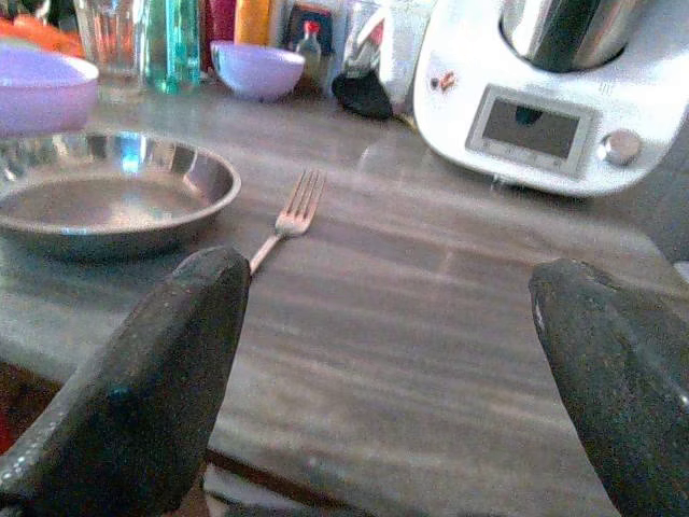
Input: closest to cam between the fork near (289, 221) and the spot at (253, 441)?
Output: The spot at (253, 441)
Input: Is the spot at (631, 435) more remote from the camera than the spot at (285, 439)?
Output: No
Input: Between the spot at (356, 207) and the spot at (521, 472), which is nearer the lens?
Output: The spot at (521, 472)
